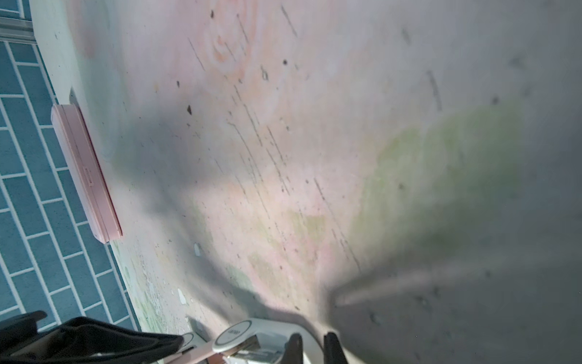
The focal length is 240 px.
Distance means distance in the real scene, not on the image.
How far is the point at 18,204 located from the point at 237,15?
74.5cm

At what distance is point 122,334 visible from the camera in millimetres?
137

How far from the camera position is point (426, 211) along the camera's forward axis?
0.059 metres

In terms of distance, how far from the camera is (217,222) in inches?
5.90

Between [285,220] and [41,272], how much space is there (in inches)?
29.57

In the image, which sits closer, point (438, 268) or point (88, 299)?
point (438, 268)

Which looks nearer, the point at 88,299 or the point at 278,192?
the point at 278,192

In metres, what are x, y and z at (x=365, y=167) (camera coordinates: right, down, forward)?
(0.022, -0.003, 0.070)

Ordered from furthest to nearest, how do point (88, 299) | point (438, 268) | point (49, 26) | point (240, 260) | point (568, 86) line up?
point (88, 299) > point (49, 26) > point (240, 260) > point (438, 268) > point (568, 86)

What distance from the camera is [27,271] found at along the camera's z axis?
565 millimetres

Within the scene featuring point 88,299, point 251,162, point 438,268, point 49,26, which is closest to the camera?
point 438,268

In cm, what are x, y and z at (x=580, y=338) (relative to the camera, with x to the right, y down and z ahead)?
(5.7, 2.9, 4.1)

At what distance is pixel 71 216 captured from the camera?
0.624m

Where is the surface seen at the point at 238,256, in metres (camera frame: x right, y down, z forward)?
(-0.030, 0.040, 0.140)

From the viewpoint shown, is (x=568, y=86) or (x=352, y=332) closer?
(x=568, y=86)

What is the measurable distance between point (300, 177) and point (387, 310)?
0.166 feet

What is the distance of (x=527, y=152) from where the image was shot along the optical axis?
0.145 feet

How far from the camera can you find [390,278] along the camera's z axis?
0.070 metres

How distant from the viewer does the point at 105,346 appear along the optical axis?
0.139 metres

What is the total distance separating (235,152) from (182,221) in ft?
0.348

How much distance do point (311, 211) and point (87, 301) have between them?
779mm

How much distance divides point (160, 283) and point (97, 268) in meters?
0.469

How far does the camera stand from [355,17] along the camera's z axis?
64mm
